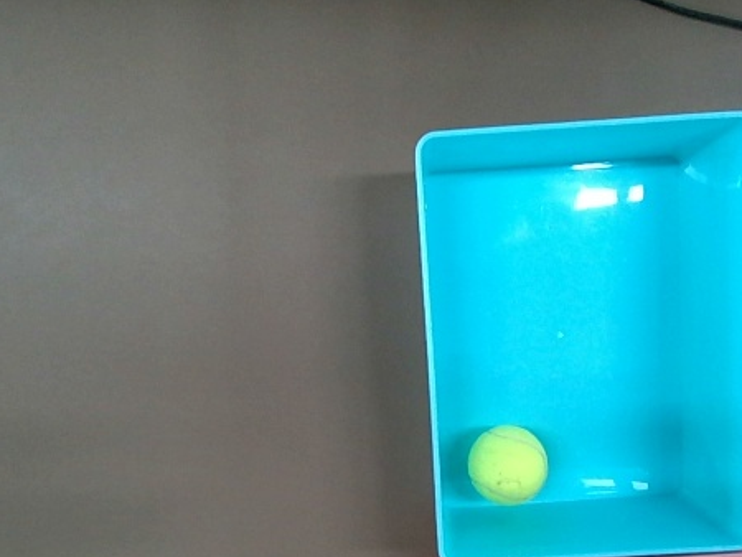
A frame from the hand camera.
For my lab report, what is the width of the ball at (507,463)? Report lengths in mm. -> Around 65 mm, I'd say.
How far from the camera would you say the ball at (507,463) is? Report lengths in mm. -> That's 511 mm.
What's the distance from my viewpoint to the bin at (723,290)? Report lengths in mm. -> I'd say 493 mm.
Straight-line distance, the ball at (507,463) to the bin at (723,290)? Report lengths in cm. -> The distance is about 21.5 cm.
